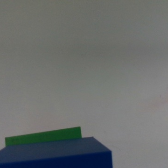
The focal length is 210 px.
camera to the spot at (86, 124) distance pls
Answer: roughly 9.3 inches
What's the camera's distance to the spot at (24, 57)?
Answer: roughly 9.8 inches
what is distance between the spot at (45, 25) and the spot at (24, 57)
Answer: roughly 1.8 inches
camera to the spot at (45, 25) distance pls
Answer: roughly 10.0 inches
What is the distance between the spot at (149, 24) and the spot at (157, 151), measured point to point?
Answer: roughly 5.8 inches
